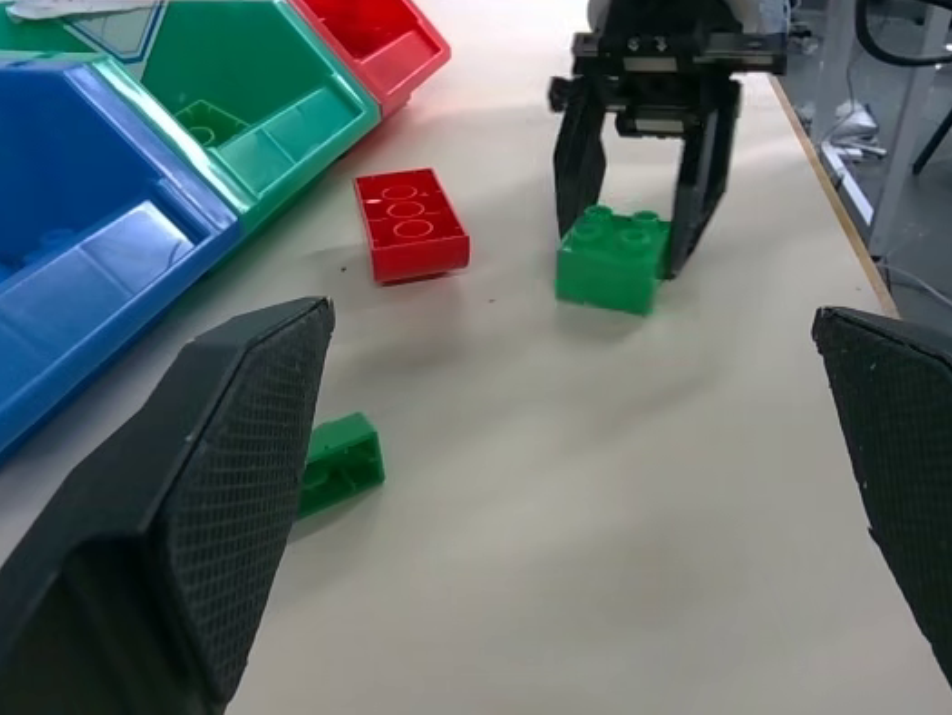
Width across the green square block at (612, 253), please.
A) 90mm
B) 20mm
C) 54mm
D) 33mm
D) 33mm
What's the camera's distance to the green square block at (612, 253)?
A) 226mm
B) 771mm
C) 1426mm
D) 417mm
A) 226mm
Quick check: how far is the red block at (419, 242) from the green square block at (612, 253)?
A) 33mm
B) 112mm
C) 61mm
C) 61mm
